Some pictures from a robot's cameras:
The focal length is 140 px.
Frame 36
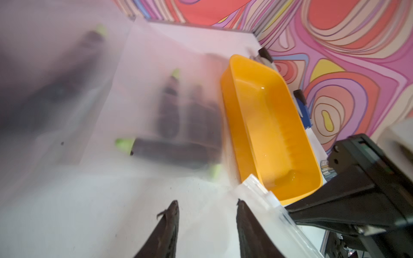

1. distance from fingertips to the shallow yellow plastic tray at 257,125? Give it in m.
Approximately 0.378 m.
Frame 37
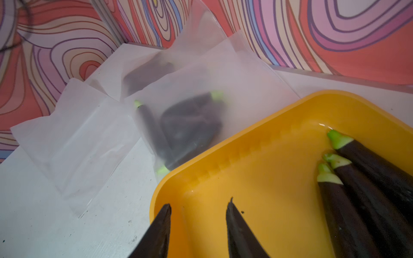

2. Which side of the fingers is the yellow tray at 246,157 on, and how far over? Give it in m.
0.087 m to the right, approximately.
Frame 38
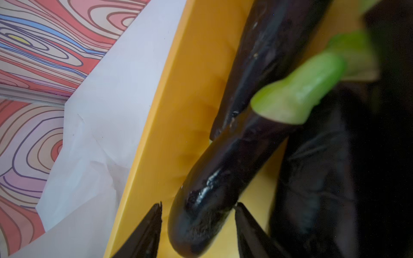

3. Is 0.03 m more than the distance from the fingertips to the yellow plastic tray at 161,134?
no
